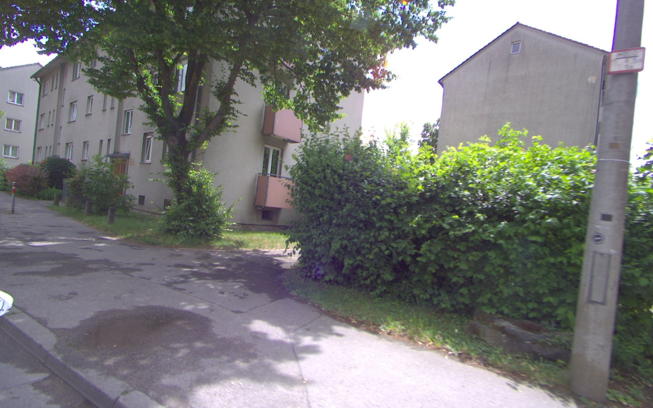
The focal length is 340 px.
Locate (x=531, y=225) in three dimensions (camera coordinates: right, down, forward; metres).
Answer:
(2.43, 0.14, 4.03)

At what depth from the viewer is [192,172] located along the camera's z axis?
30.7ft

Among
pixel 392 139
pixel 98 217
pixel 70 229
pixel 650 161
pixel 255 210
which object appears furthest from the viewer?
pixel 255 210

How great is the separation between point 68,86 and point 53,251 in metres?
22.7

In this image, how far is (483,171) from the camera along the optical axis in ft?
16.8

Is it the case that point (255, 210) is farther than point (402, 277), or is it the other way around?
point (255, 210)

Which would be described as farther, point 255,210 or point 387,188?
point 255,210

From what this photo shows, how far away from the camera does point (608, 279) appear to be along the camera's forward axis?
2.88 meters

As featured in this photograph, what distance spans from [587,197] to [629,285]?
1022 mm

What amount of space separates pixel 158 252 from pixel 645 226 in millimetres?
7710

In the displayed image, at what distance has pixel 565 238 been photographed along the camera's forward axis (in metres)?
3.90

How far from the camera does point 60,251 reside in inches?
244

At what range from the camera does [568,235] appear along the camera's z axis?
384 centimetres

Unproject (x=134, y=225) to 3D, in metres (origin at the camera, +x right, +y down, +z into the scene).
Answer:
(-5.32, 0.34, 9.23)

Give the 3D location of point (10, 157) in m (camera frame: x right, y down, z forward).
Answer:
(-32.10, -5.46, 33.96)

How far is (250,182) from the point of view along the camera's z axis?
12901mm

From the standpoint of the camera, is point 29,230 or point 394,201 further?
point 29,230

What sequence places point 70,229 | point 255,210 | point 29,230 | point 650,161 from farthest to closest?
point 255,210 > point 70,229 > point 29,230 > point 650,161

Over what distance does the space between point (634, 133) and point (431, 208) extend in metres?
2.57

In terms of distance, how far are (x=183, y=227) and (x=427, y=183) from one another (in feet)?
20.7

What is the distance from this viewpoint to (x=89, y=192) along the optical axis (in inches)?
442

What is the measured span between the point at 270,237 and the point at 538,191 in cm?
841

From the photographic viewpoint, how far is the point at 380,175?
5.55 meters
